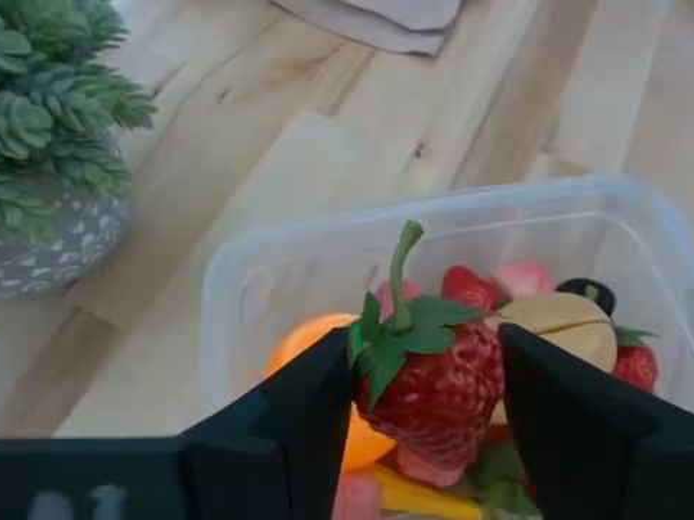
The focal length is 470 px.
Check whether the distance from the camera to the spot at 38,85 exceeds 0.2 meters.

No

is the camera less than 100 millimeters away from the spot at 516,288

No

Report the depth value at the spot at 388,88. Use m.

Roughly 0.275 meters.

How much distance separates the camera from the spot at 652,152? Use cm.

24.5 centimeters from the camera.

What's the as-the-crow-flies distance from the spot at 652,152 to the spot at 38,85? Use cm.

About 27.8 centimeters, straight-line.

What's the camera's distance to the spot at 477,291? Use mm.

Around 173 millimeters.

